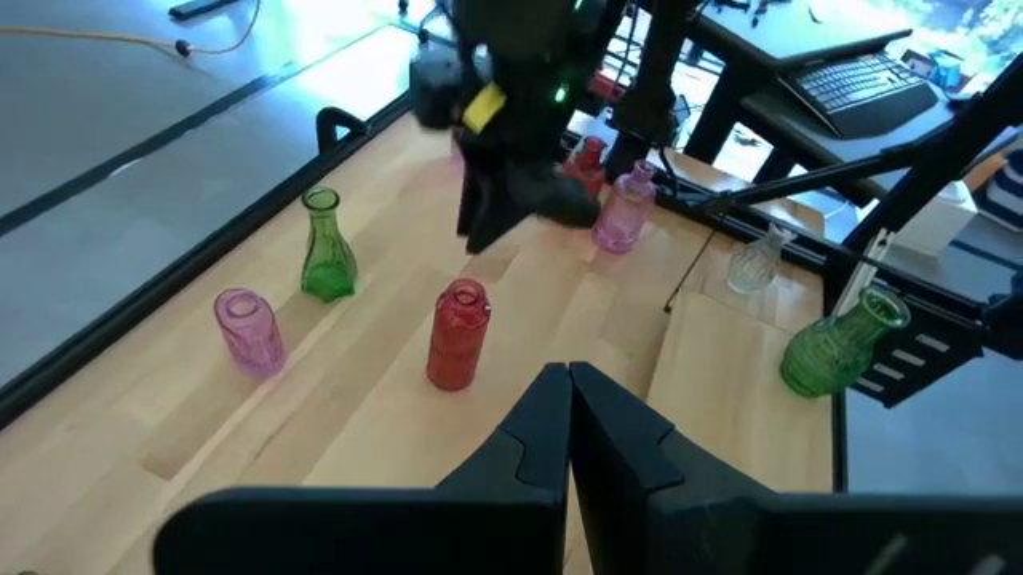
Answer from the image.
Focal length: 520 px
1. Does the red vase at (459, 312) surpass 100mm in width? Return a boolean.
False
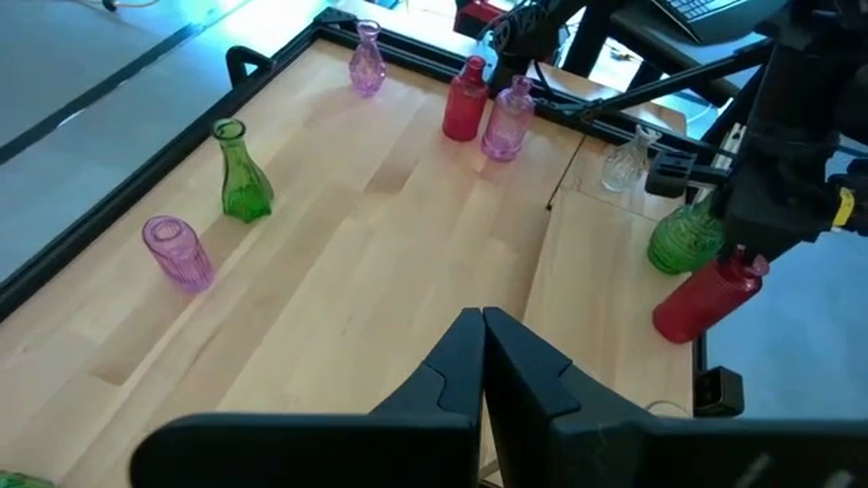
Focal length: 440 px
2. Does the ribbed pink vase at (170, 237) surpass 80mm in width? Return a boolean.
False
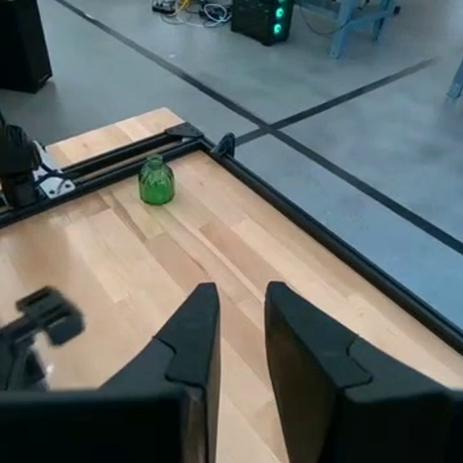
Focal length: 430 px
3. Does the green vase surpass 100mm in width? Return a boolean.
False
